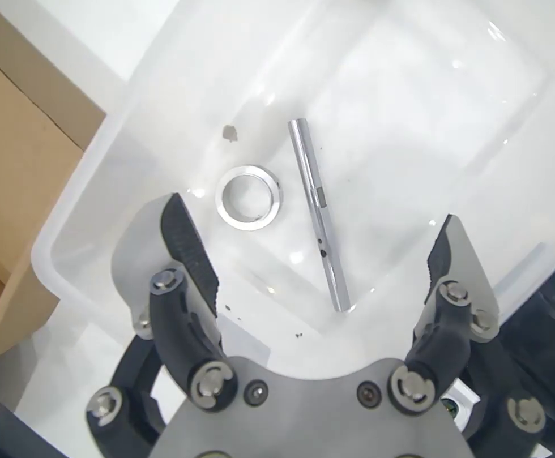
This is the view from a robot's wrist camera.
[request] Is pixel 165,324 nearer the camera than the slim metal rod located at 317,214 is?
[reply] yep
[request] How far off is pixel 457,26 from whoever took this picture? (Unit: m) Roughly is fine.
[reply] 0.16 m
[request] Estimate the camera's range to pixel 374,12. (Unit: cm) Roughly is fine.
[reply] 17 cm
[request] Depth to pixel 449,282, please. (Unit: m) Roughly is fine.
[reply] 0.08 m
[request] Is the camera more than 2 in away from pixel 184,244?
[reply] yep
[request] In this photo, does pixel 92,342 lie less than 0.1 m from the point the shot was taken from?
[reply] nope
